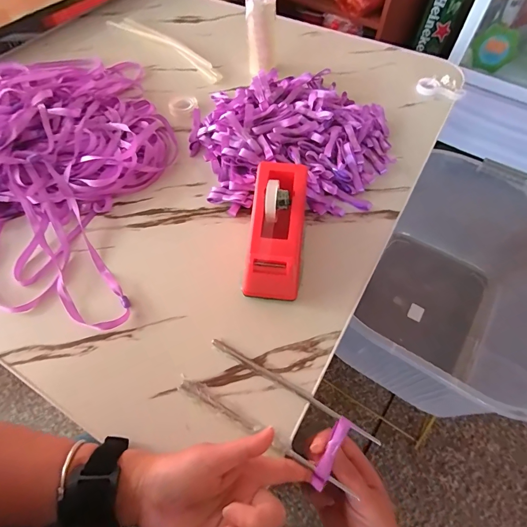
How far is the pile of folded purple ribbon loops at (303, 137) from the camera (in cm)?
47.9
